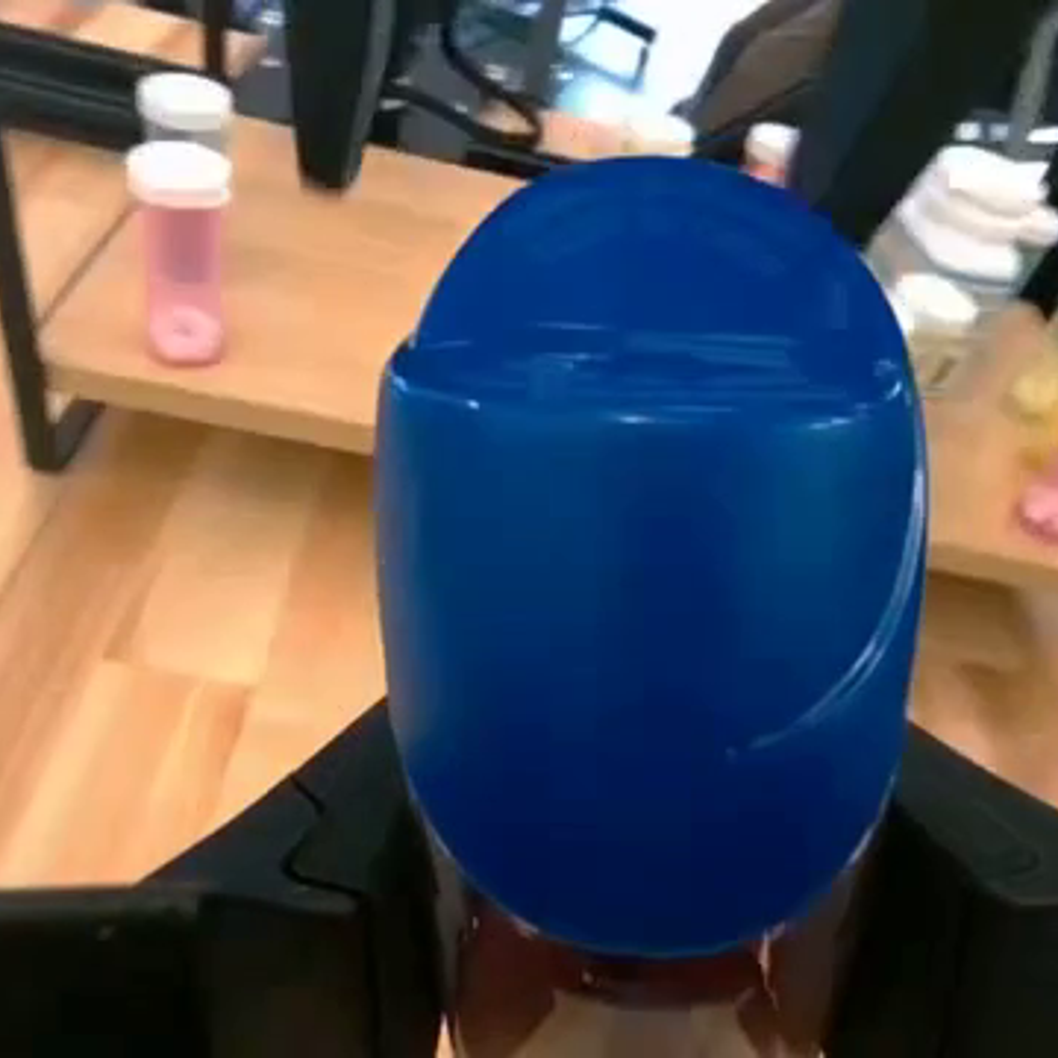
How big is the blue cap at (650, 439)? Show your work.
Actual span ≈ 6.0 cm
Edge pixels: (650, 160), (650, 953)
Span in the image = 953 - 160 = 793 px
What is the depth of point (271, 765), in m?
0.26
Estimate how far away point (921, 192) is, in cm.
34.4
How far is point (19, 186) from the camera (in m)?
0.43
